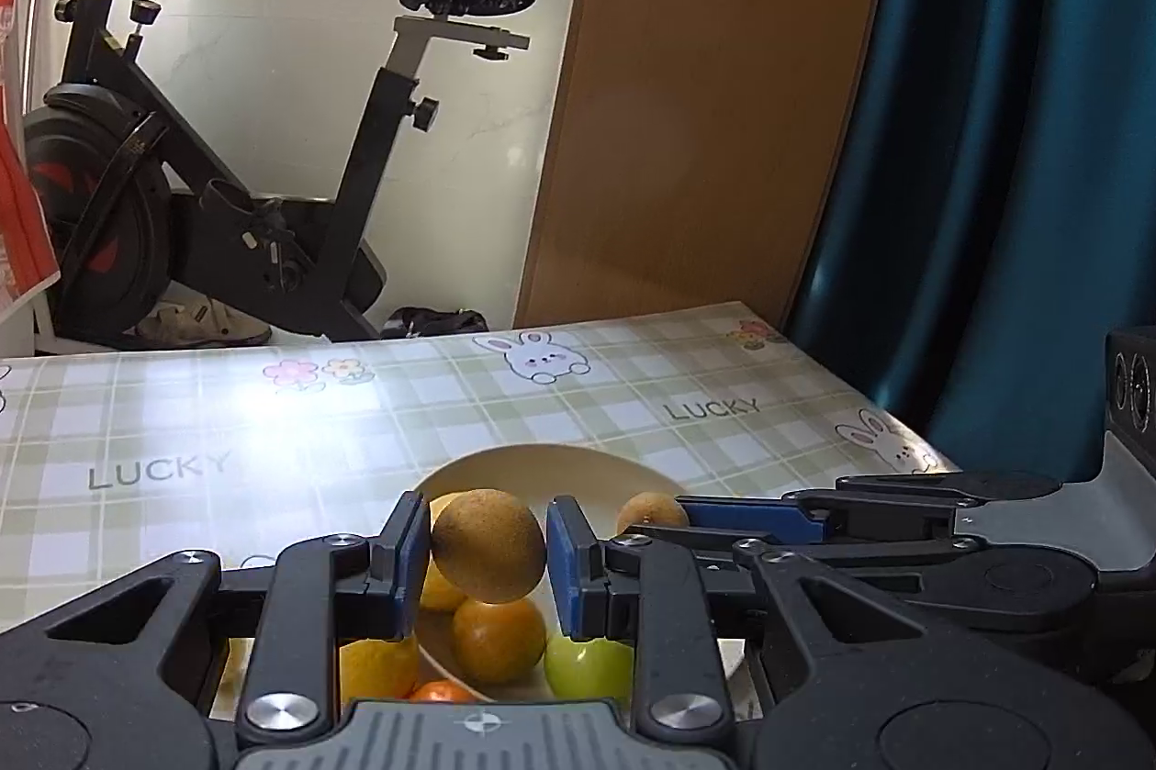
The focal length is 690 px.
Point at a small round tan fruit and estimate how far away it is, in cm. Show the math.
Position in the image: (485, 537)
Edge pixels: (446, 578), (533, 516)
Apparent size = sqrt((533 - 446)**2 + (578 - 516)**2) = 107 px
True size ~ 2.4 cm
Distance = focal length * true size / apparent size = 690 * 2.4 / 107 = 15.5 cm
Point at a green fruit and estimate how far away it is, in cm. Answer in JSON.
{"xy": [601, 665], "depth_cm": 26.2}
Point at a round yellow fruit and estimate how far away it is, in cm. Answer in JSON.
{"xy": [495, 641], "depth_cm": 27.3}
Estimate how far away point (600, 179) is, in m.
0.70
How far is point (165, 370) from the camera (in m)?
0.47
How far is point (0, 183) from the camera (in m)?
0.93
